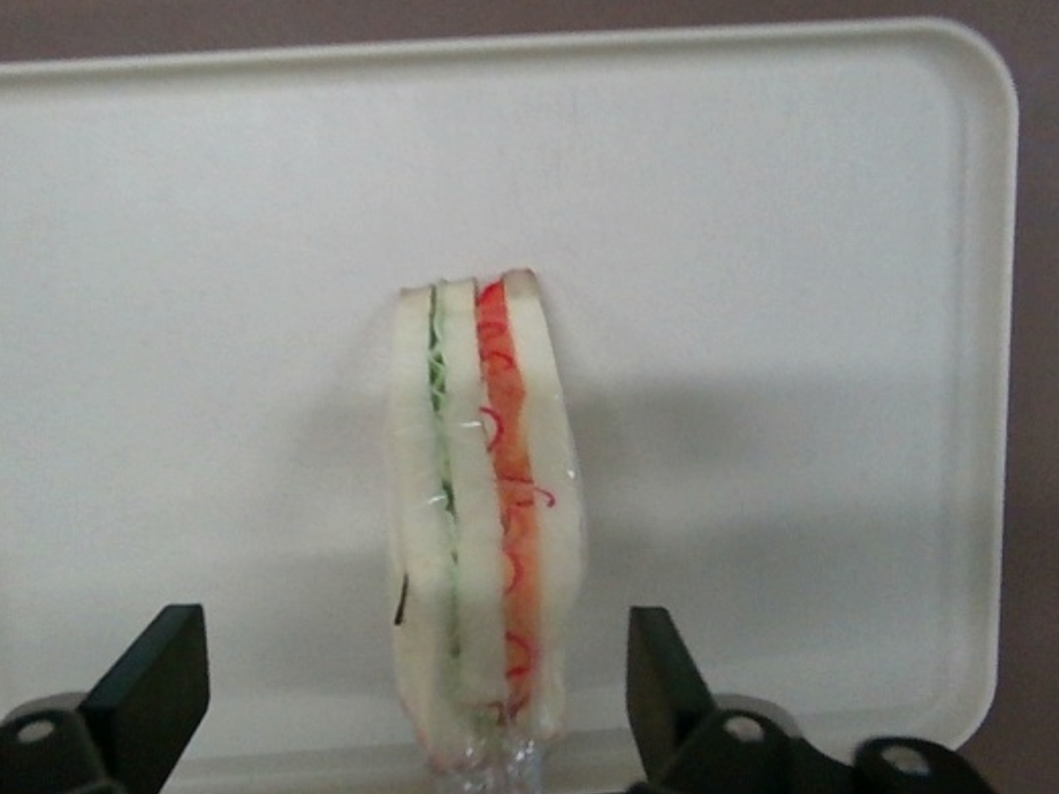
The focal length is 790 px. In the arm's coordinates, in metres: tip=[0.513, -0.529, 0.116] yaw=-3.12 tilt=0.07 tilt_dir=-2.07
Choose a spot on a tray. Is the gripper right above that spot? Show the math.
Tray: pixel (140, 262)
Where the gripper would land: (428, 564)
Error right in the image: about -0.096 m
Error up in the image: about 0.080 m
Image right, in the arm's axes = (cos(yaw), sin(yaw)) = (cos(-3.12), sin(-3.12)) = (-1.000, -0.022)
Image up, in the arm's axes = (-sin(yaw), cos(yaw)) = (0.022, -1.000)
Move = error right * image right + error up * image up = -0.096 * (-1.000, -0.022) + 0.080 * (0.022, -1.000) = (0.098, -0.078) m
New position = tip + move = (0.513, -0.529) + (0.098, -0.078) = (0.611, -0.607) m
Distance to move = sqrt(0.098^2 + (-0.078)^2) = 0.125 m
Lined up (within 0.02 m)? 0.125 >= 0.02, so no
